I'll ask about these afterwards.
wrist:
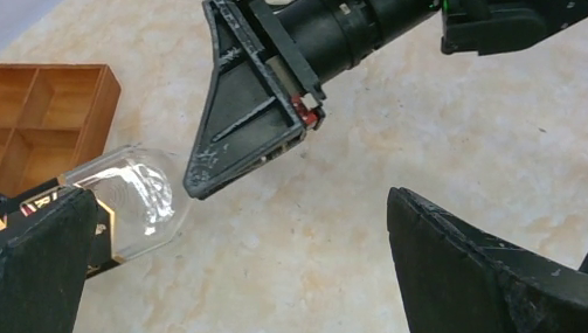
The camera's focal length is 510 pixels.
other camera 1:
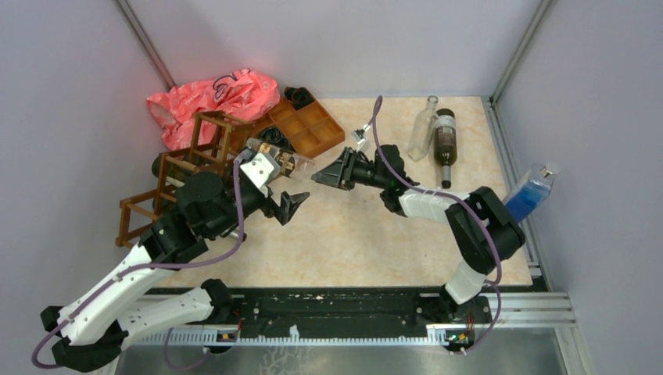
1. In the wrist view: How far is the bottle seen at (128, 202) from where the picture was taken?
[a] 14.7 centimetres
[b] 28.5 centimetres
b
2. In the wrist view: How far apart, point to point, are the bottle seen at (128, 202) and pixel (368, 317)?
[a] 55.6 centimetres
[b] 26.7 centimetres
b
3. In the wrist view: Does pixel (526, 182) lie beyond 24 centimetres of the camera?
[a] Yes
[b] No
a
